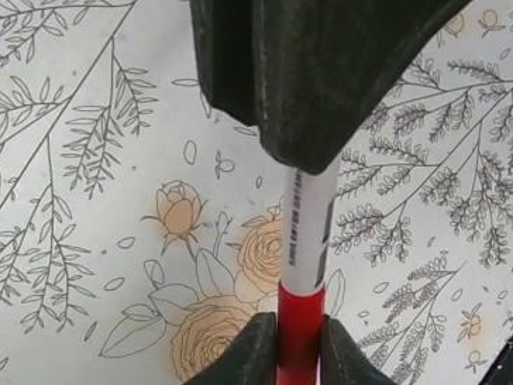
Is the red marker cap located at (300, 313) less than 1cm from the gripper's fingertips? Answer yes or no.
No
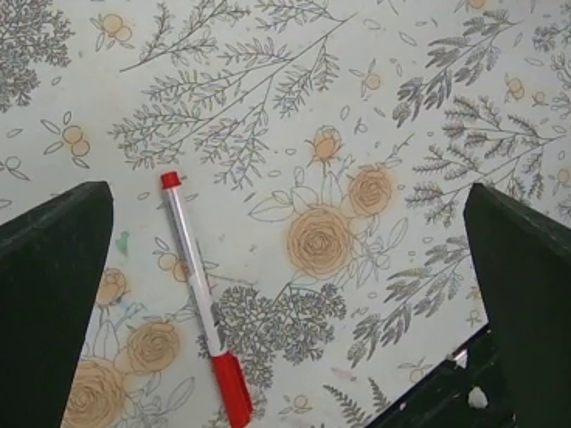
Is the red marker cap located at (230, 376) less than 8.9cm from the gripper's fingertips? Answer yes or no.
No
